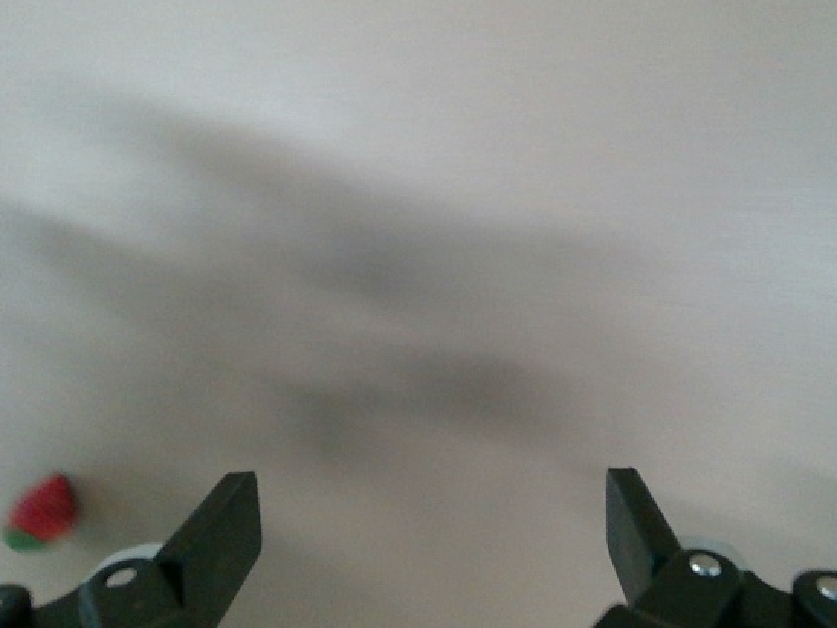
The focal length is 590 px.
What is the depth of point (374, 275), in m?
0.276
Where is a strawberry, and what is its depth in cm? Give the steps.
Pixel: (42, 509)
Edge pixels: (26, 492), (53, 541)
Span in pixels = sqrt((53 - 26)^2 + (541 - 492)^2) = 56 px
True span ≈ 3.1 cm
Depth = focal length * true span / span in pixels = 590 * 3.1 / 56 = 32.7 cm
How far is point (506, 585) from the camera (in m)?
0.260
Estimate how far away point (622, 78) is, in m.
0.243
